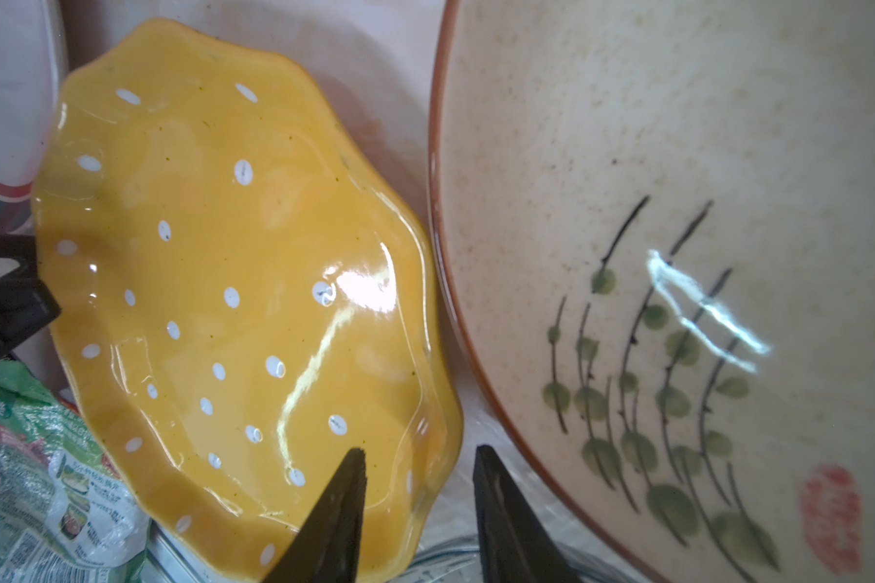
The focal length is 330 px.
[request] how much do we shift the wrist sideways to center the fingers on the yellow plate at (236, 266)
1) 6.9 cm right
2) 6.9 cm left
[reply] 2
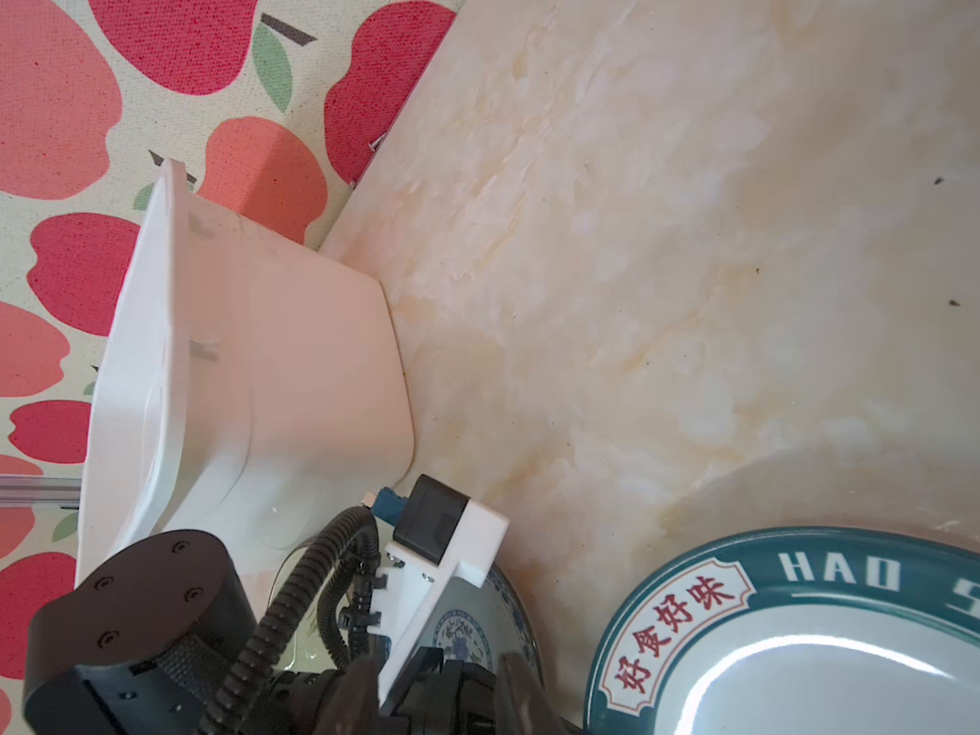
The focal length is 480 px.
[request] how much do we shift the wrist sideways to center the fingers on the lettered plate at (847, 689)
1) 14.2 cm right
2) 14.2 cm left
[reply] 1
